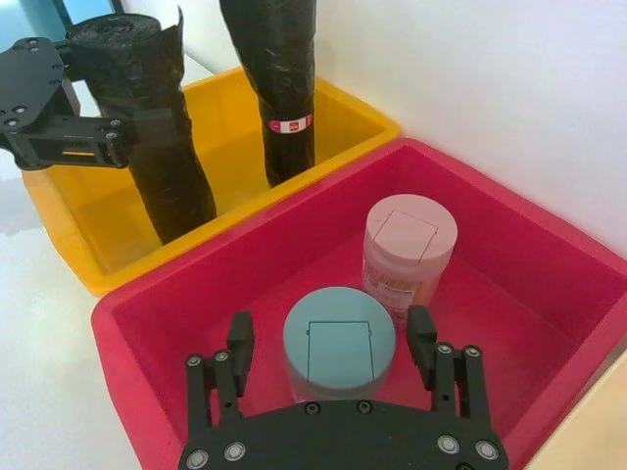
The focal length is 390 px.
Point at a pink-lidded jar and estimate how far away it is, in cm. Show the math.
Position in the image: (409, 241)
Endpoints: (364, 236), (441, 273)
Size in the image = √((441 − 364)² + (273 − 236)²) = 85 px
Actual size ≈ 4.6 cm
Distance from the camera = focal length × actual size ÷ size in the image = 390 × 4.6 ÷ 85 = 21.1 cm
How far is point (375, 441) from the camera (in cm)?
10.1
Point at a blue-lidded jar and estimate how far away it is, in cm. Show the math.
Position in the image: (339, 345)
Endpoints: (283, 347), (395, 336)
Size in the image = √((395 − 283)² + (347 − 336)²) = 113 px
Actual size ≈ 4.8 cm
Distance from the camera = focal length × actual size ÷ size in the image = 390 × 4.8 ÷ 113 = 16.6 cm
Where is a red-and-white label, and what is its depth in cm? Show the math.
Position in the image: (289, 124)
Endpoints: (270, 129), (311, 122)
Size in the image = √((311 − 270)² + (129 − 122)²) = 42 px
Actual size ≈ 3.2 cm
Distance from the camera = focal length × actual size ÷ size in the image = 390 × 3.2 ÷ 42 = 29.7 cm
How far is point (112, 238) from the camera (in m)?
0.32
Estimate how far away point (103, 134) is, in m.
0.18
